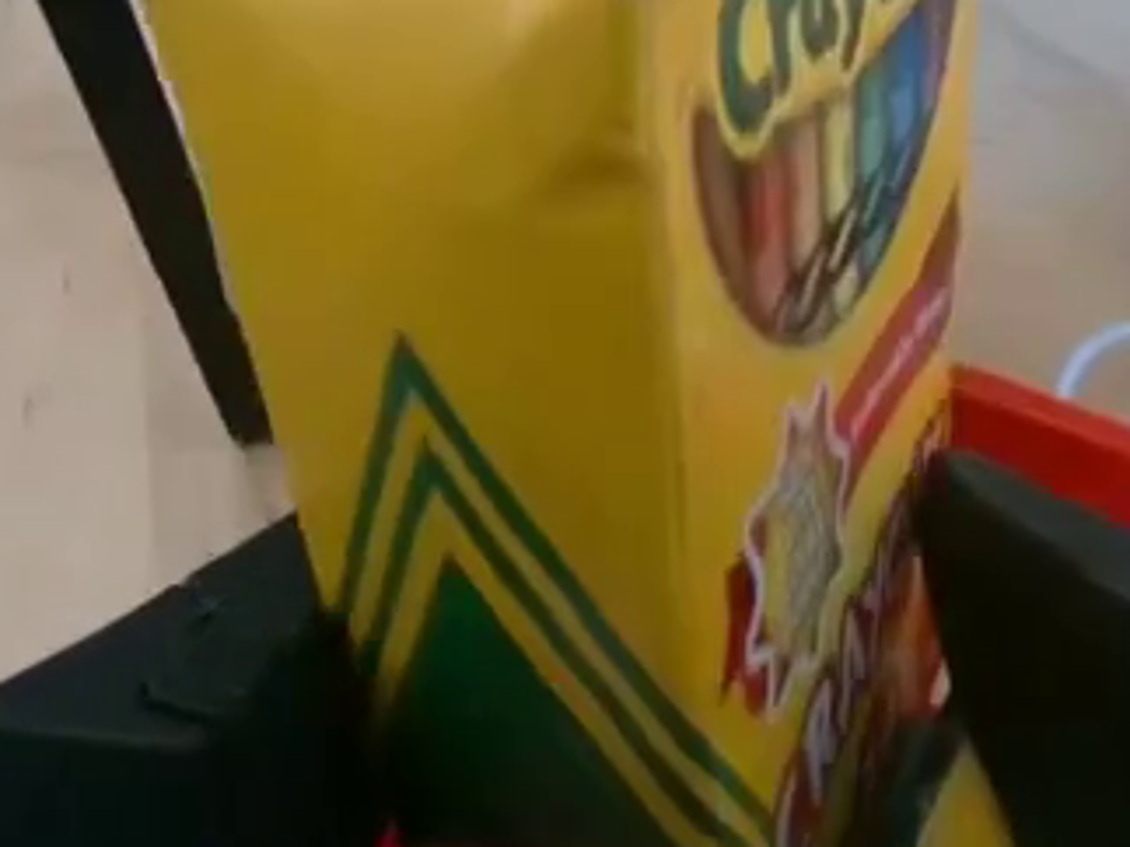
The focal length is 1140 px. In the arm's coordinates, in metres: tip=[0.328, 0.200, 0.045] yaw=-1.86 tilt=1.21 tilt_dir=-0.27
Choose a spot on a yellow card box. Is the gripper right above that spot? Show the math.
Yellow card box: pixel (578, 85)
Where the gripper would land: (708, 491)
Gap right in the picture ≈ -0.008 m
Gap up in the picture ≈ -0.024 m (as if seen from straight overhead; perspective puts the point's pixel above the landing spot)
Picture right, in the arm's axes = (cos(yaw), sin(yaw)) = (cos(-1.86), sin(-1.86)) = (-0.285, -0.958)
Picture up, in the arm's axes = (-sin(yaw), cos(yaw)) = (0.958, -0.285)
Move = gap right · picture right + gap up · picture up = -0.008 · (-0.285, -0.958) + (-0.024) · (0.958, -0.285) = (-0.021, 0.015) m
Goal = tip + move = (0.328, 0.200) + (-0.021, 0.015) = (0.307, 0.215) m
Length of the move = √((-0.021)² + 0.015²) = 0.026 m
Lined up (within 0.02 m)? 0.026 ≥ 0.02, so no
